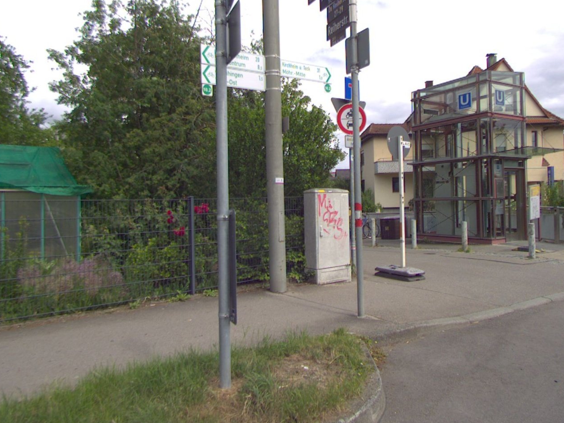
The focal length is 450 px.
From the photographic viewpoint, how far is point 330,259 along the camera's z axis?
730cm

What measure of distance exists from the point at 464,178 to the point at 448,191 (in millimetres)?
650

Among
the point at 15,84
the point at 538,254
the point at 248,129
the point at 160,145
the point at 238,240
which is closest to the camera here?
the point at 238,240

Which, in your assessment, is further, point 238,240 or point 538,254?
point 538,254

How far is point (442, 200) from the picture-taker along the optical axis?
575 inches

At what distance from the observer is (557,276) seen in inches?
307

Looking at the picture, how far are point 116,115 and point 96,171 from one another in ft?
9.01

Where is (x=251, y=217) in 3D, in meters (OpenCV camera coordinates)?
(-0.47, 0.09, 6.81)

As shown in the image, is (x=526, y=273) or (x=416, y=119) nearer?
(x=526, y=273)

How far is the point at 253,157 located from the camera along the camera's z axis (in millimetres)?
7451

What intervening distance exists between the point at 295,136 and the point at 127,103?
13.0ft

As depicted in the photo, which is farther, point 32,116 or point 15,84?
point 15,84

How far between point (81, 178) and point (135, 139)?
54.1 inches

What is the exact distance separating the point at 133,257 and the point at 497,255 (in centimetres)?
841

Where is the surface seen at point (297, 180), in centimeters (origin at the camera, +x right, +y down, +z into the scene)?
(27, -53, 782)

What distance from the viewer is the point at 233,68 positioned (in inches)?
119

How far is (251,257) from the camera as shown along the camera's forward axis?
7.27 m

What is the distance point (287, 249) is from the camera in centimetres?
770

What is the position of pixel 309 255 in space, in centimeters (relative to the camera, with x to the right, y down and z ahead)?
(46, 69, 731)

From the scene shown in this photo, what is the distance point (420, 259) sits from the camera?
33.8ft

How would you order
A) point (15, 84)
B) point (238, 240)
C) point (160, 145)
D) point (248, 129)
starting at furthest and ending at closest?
point (15, 84)
point (160, 145)
point (248, 129)
point (238, 240)

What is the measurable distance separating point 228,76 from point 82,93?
6.59 m

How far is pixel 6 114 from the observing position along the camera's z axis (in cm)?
1853
